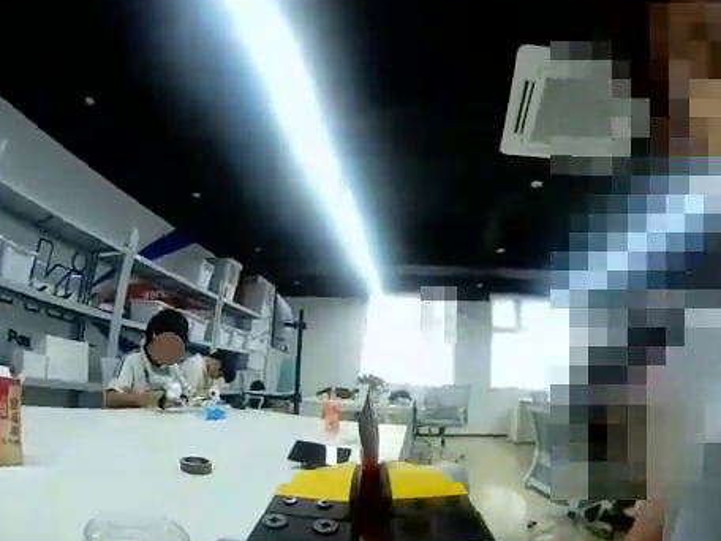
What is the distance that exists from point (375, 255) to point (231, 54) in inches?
129.68

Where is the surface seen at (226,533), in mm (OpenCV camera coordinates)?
(-211, 384, 356)

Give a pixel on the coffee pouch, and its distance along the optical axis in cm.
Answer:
(369, 535), 8.4 cm

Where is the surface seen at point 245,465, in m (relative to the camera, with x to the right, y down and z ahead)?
(-0.312, 0.501, 0.733)

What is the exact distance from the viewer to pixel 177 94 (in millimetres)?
1913

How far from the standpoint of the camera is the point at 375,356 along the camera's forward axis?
4.956m

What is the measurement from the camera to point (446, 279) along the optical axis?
16.766ft

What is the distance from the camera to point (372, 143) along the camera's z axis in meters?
2.582

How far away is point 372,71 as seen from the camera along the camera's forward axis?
1921 mm

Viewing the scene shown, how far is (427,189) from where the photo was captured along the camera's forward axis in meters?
3.110

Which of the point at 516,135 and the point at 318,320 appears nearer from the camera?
the point at 516,135

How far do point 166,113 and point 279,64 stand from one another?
116.2 centimetres

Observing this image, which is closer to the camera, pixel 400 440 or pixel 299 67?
pixel 400 440

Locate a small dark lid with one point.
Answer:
(196, 465)

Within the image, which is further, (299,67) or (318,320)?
(318,320)

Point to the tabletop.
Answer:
[27,510]

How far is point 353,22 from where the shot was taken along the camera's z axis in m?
1.561

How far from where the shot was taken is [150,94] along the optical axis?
1840 mm

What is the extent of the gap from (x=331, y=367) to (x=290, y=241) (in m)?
1.995

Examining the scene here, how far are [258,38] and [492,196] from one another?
2539 millimetres
